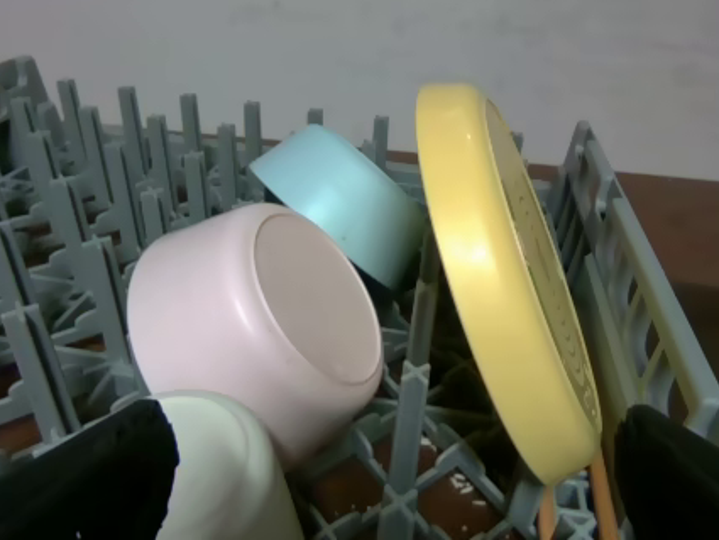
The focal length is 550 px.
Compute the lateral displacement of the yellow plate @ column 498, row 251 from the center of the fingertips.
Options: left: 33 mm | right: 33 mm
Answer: right: 33 mm
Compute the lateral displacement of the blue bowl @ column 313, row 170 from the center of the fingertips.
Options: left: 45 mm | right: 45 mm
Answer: left: 45 mm
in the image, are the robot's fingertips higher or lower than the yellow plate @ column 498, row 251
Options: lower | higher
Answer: lower
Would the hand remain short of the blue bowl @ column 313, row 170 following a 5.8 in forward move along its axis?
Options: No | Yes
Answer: Yes
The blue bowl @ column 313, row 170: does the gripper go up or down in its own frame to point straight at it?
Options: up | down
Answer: down
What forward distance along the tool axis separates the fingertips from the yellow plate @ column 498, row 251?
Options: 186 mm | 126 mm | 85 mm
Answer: 85 mm
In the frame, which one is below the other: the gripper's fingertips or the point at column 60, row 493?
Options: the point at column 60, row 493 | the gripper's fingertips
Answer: the point at column 60, row 493
